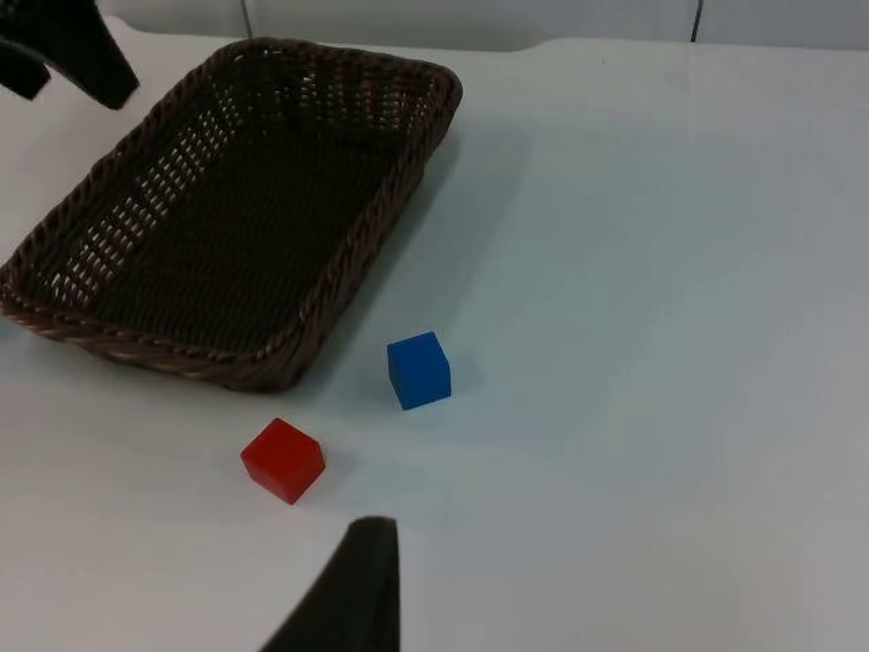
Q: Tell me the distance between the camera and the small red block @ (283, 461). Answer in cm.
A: 43.0
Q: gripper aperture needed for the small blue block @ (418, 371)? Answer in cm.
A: 3.7
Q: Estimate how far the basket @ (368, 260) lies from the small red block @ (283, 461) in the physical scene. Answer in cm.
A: 14.7
